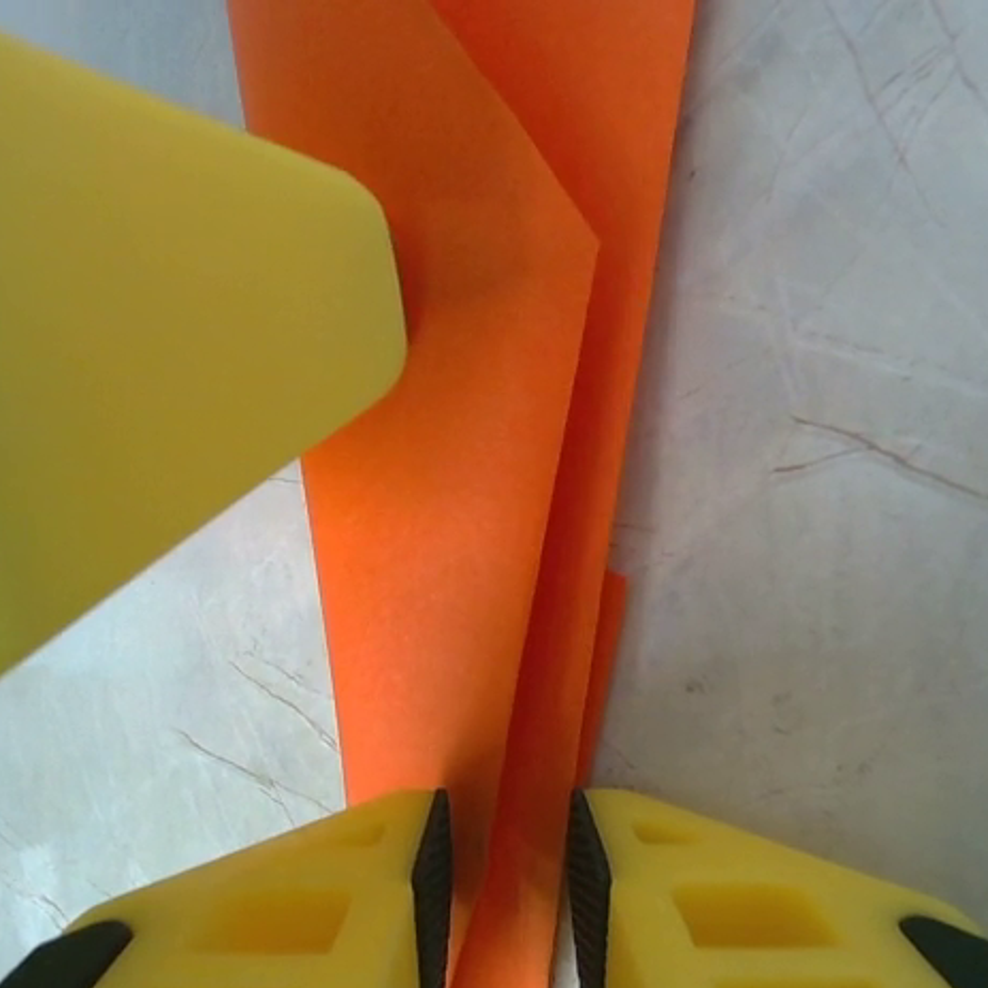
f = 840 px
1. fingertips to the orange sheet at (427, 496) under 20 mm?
no
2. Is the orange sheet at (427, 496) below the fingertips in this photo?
no
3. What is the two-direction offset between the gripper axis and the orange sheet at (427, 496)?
left: 9 mm, up: 31 mm
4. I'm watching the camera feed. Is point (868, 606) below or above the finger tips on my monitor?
above
